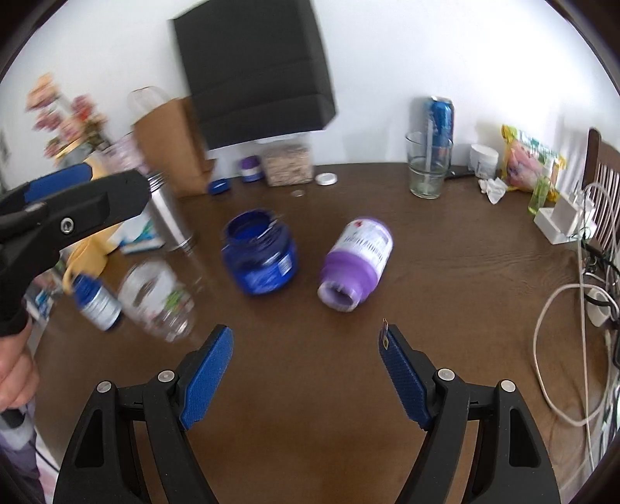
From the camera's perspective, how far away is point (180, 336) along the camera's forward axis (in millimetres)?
268

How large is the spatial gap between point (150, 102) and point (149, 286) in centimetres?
56.5

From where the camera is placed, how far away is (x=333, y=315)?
25.9 centimetres

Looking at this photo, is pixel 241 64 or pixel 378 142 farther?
pixel 378 142

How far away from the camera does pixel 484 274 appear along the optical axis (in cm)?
25.0

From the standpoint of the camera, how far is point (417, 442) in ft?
0.486

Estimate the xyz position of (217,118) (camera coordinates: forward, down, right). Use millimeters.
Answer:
(367, -271, -168)

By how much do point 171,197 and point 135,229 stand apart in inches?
4.89

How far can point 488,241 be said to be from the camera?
28.5 centimetres

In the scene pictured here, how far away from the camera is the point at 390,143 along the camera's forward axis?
0.478 m

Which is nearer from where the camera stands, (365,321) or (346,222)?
(365,321)

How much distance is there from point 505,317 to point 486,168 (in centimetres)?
36.5

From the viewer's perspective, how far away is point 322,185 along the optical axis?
46.2 centimetres

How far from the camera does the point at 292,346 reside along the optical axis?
0.242 metres

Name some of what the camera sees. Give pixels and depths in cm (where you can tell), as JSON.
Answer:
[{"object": "upright glass", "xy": [428, 167]}, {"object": "purple bottle", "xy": [356, 264], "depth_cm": 23.0}, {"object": "small blue-capped bottle", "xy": [97, 302]}, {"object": "can", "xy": [440, 116], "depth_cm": 35.4}, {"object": "open blue jar", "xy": [259, 251], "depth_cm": 26.0}]

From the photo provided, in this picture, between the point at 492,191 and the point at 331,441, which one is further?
the point at 492,191

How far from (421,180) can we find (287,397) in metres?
0.386

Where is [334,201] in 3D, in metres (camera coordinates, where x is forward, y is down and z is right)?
(0.414, -0.108, 0.050)
